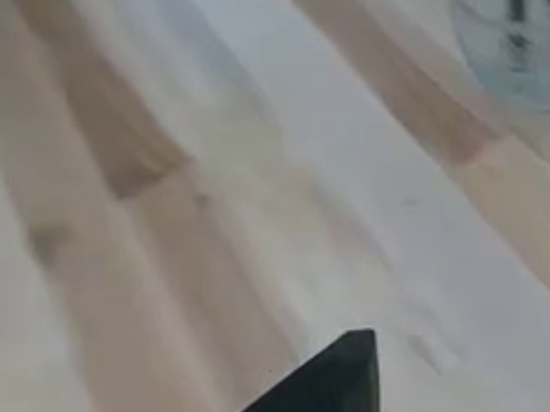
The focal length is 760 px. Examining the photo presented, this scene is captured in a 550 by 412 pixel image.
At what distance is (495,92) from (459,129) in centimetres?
2.4

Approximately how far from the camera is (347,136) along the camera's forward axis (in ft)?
1.204

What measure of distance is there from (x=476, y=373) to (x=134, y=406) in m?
0.137

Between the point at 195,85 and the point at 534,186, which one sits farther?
the point at 195,85

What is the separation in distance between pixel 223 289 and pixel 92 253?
0.231ft

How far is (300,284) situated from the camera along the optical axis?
0.328m

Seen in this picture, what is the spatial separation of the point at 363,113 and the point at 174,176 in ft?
0.316

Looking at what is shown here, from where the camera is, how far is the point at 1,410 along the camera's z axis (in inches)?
13.31

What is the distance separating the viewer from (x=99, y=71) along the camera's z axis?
448mm

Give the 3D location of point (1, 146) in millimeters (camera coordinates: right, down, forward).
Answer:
(-138, -30, 434)

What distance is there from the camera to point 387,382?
290 millimetres

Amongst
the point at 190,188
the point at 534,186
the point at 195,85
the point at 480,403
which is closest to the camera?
the point at 480,403

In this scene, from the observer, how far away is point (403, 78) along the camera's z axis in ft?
1.242

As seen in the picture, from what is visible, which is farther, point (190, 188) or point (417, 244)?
point (190, 188)

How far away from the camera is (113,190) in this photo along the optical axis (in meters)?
0.392

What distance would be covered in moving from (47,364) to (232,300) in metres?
0.082

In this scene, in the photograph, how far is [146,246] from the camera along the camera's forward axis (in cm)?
36.6

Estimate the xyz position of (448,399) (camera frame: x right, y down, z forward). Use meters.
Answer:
(0.065, 0.073, 0.278)

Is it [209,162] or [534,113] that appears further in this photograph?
[209,162]

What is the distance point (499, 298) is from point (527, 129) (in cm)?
8.8

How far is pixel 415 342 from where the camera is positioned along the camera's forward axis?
0.968 feet

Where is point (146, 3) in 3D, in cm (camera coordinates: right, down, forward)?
(-7.1, -11.7, 47.2)

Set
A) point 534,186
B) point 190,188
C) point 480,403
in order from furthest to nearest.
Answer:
1. point 190,188
2. point 534,186
3. point 480,403
